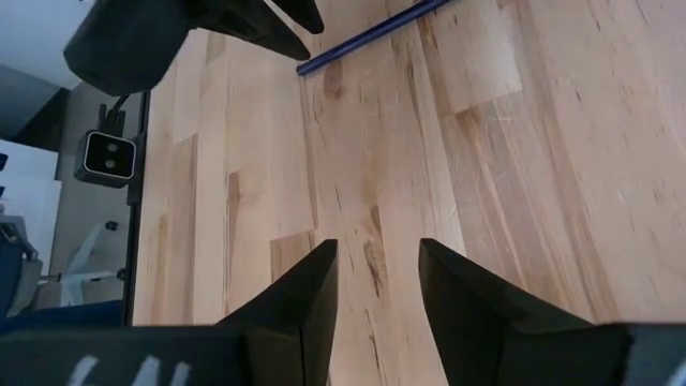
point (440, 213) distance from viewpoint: 18.1 cm
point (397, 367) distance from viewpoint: 17.7 cm
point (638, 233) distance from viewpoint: 13.6 cm
